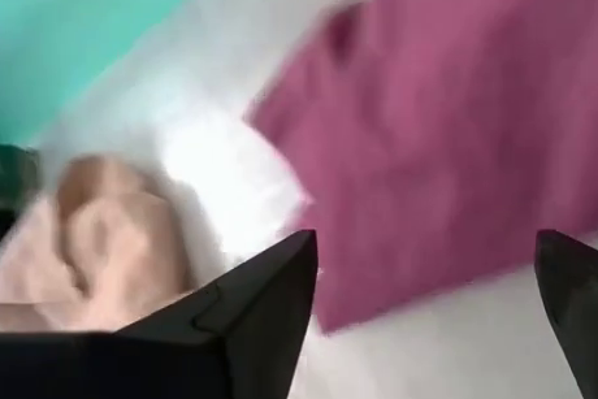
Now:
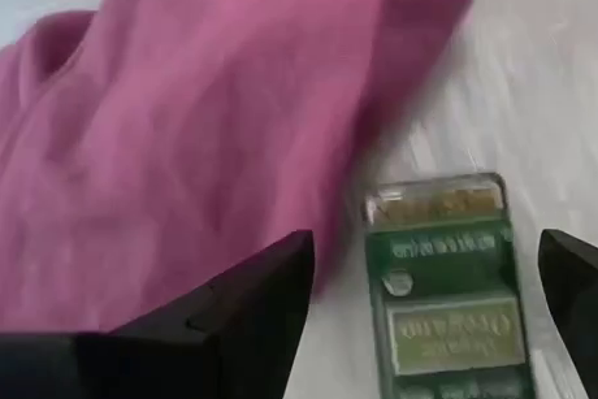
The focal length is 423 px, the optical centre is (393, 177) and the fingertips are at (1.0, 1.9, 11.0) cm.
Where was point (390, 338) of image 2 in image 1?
out of view
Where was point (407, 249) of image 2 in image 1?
out of view
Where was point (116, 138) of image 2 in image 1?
[413, 101]
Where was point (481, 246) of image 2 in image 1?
out of view
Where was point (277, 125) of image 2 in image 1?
[561, 60]
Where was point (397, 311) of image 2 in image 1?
out of view
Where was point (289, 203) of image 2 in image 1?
[575, 140]
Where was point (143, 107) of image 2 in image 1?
[433, 70]
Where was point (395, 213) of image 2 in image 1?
out of view
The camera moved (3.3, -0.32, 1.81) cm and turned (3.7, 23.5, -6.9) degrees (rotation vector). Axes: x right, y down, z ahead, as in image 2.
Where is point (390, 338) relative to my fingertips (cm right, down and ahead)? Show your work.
Match in image 1: out of view, so can't triangulate
Depth ≈ 11.3 cm
Right of the camera = (x - centre x) × depth / focal length = (390 - 393) × 11.3 / 423 = -0.1 cm
Down from the camera = (y - centre y) × depth / focal length = (338 - 177) × 11.3 / 423 = 4.3 cm
From the fingertips = (right, down, depth) - fingertips = (-0.1, 4.3, 11.3) - (1.0, 1.9, 11.0) = (-1.1, 2.4, 0.3) cm
Would closing now pinch that exact spot? no
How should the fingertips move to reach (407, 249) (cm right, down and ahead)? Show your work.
Match in image 1: out of view, so can't triangulate
Depth ≈ 11.4 cm
Right of the camera = (x - centre x) × depth / focal length = (407 - 393) × 11.4 / 423 = 0.4 cm
Down from the camera = (y - centre y) × depth / focal length = (249 - 177) × 11.4 / 423 = 1.9 cm
From the fingertips = (right, down, depth) - fingertips = (0.4, 1.9, 11.4) - (1.0, 1.9, 11.0) = (-0.6, 0.0, 0.4) cm
Would closing now pinch that exact spot? yes
